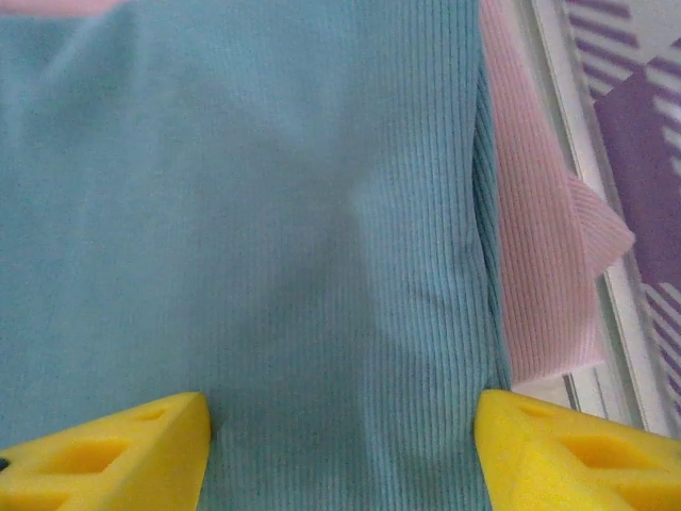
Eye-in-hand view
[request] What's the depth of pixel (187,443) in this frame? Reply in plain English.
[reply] Pixel (187,443) sits about 8.2 centimeters away.
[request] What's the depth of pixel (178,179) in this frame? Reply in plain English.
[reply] Pixel (178,179) sits about 10.8 centimeters away.
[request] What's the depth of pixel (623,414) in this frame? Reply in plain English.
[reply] Pixel (623,414) sits about 16.3 centimeters away.
